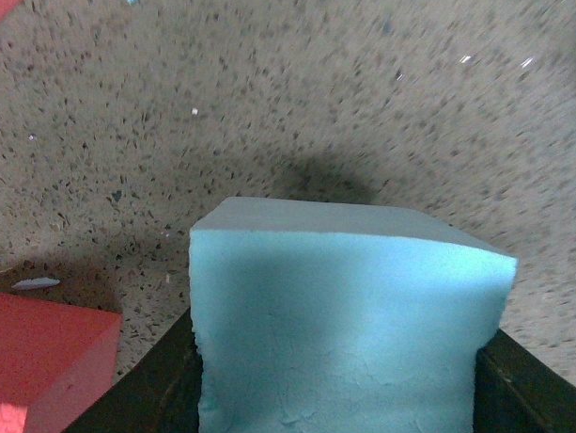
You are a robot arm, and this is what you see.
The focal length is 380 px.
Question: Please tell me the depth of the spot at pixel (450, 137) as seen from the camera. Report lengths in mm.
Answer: The spot at pixel (450, 137) sits about 147 mm away.

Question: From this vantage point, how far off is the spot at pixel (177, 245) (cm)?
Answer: Depth: 14.3 cm.

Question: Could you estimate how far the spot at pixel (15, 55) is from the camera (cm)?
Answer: About 13.5 cm from the camera.

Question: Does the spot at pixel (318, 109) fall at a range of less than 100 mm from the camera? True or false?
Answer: false

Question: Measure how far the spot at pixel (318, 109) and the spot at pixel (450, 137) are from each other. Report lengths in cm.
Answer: My estimate is 5.3 cm.

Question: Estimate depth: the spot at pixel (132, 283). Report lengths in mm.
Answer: Its depth is about 143 mm.

